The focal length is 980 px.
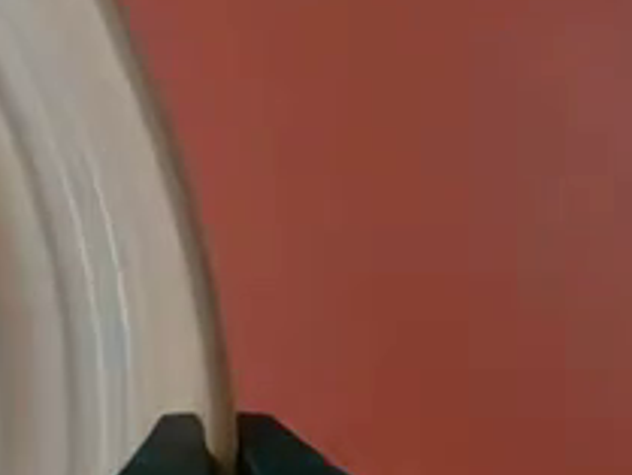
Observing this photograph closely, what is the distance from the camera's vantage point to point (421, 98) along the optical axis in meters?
0.355

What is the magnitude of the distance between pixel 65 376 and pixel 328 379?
22.4cm

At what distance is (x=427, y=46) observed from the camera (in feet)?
1.181

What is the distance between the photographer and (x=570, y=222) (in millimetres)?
328

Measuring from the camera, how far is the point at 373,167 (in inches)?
13.95

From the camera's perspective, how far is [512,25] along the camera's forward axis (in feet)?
1.151

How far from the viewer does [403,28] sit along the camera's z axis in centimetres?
36.4

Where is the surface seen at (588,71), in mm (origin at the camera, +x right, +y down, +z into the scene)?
(85, -53, 338)

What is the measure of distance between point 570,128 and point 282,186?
0.098 meters

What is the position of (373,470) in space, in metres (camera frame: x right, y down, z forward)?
(0.018, 0.077, 0.327)

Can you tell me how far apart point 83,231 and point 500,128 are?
24.8cm

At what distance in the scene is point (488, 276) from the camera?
1.088 feet

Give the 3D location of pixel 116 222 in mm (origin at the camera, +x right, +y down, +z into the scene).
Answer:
(-23, -2, 111)

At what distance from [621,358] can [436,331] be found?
55mm

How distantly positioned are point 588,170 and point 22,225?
0.809 ft

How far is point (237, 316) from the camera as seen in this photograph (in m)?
0.353

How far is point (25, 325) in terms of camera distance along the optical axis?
118 millimetres
